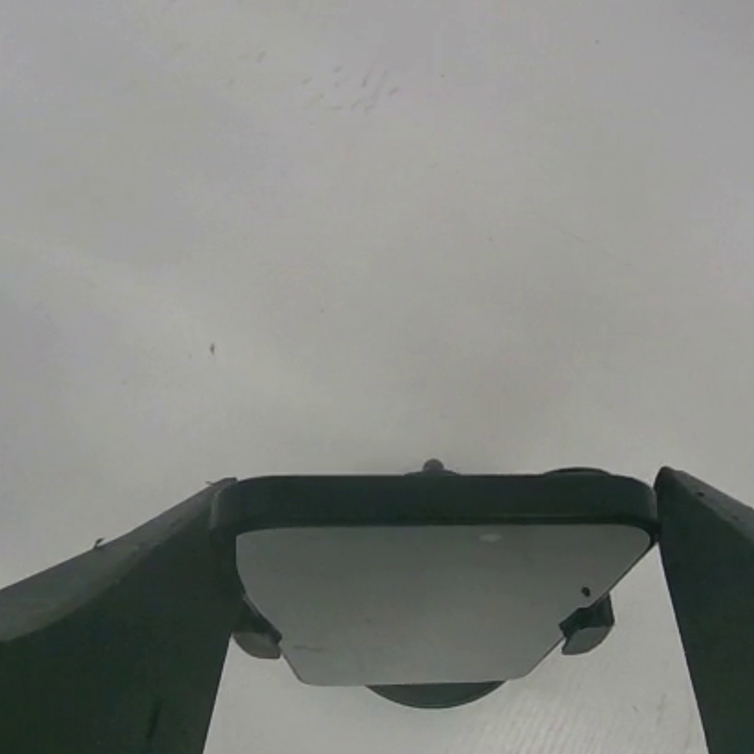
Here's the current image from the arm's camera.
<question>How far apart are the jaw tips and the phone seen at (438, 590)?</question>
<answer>0.9 in.</answer>
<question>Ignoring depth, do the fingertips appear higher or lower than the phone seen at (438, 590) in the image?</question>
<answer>Higher.</answer>
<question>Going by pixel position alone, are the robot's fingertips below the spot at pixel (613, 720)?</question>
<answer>No.</answer>
